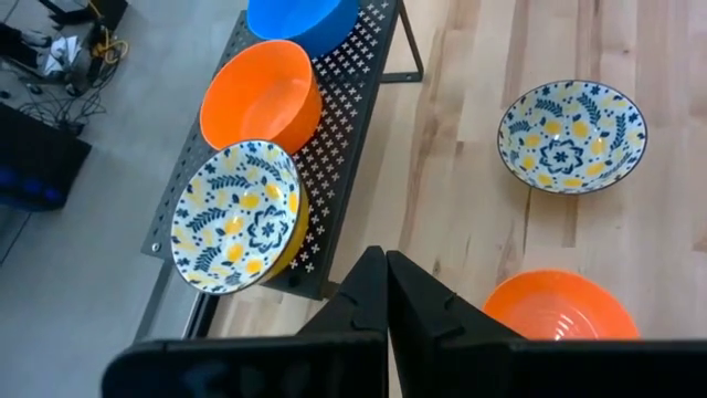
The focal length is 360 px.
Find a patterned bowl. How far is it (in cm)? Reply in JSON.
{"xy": [572, 132], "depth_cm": 36.9}
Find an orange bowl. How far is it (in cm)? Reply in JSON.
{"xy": [548, 303], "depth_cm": 32.7}
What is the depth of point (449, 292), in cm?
7.7
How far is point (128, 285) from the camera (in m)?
1.834
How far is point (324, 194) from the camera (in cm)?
30.9
